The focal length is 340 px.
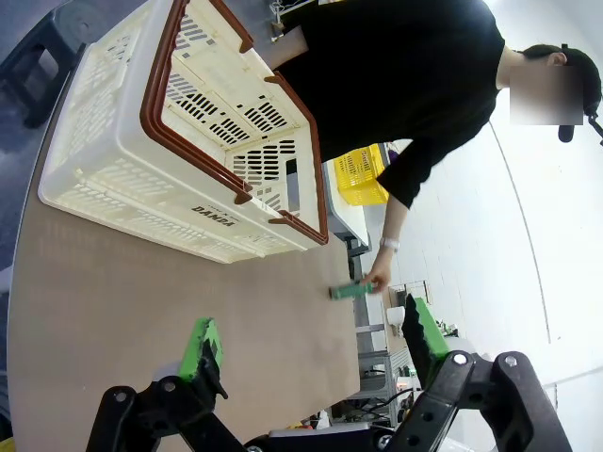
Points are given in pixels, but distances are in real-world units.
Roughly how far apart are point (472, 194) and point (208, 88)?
4.570 metres

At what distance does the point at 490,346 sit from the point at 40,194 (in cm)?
463.6

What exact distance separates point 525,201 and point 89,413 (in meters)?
4.925

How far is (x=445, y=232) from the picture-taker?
439.7 cm

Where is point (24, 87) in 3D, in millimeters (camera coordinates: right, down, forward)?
(-1065, -552, 900)

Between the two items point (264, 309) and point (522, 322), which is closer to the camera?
point (264, 309)

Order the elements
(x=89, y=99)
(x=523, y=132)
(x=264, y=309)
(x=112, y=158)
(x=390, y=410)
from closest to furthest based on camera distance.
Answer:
(x=112, y=158) < (x=89, y=99) < (x=264, y=309) < (x=390, y=410) < (x=523, y=132)

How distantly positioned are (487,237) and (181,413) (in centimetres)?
472.5

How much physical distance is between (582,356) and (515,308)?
4.000 ft

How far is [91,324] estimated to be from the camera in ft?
1.131

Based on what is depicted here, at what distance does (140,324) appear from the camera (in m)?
0.416

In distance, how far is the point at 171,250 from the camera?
504 millimetres

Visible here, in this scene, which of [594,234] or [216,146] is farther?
[594,234]

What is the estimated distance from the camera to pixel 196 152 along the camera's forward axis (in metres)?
0.269

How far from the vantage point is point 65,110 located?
0.990 ft

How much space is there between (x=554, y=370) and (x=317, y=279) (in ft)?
13.715

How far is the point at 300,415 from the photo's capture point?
29.49 inches

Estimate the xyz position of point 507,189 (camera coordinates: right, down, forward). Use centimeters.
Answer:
(281.6, -57.3, 409.6)

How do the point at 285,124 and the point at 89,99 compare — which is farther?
the point at 285,124

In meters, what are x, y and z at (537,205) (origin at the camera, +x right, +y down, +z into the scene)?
(3.170, -0.346, 3.842)

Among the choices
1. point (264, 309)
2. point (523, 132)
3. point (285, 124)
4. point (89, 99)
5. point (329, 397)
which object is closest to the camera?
point (89, 99)

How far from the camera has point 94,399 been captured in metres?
0.316

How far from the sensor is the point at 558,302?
11.252 feet
